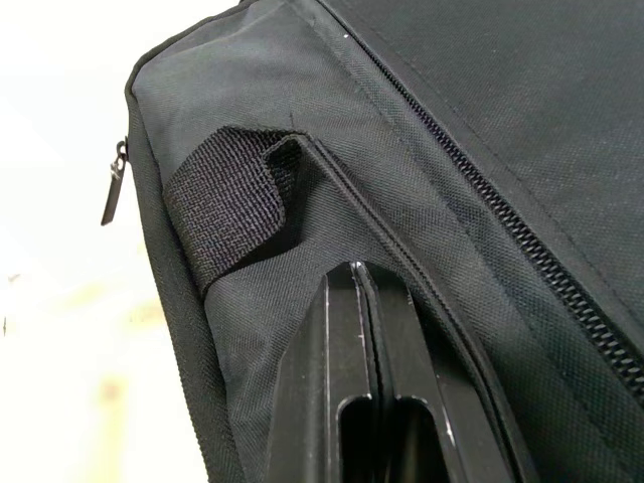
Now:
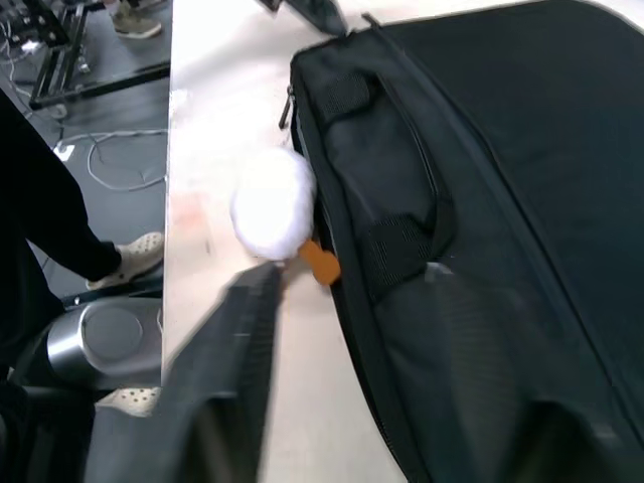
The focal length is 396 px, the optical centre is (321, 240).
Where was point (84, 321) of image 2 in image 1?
out of view
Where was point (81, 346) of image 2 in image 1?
out of view
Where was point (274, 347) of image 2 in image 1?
on the gripper
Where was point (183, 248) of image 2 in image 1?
out of view
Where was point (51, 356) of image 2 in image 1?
out of view
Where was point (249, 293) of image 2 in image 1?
on the gripper
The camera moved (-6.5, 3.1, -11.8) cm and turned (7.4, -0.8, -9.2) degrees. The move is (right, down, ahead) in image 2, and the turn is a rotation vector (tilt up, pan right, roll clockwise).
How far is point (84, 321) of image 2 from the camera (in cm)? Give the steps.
In image 1: out of view, so can't triangulate
Depth by eye: about 39.5 cm
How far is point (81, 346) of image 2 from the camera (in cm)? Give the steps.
In image 1: out of view, so can't triangulate
Depth by eye: about 38.3 cm
